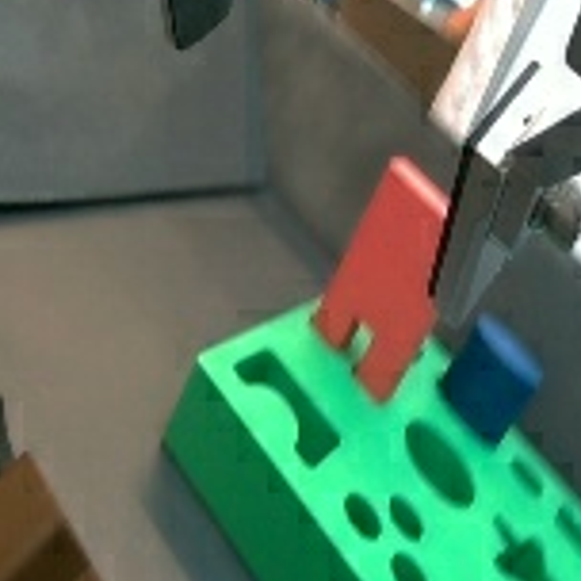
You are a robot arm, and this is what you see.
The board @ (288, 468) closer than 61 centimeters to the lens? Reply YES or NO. YES
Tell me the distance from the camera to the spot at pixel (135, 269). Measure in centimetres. 43.4 centimeters
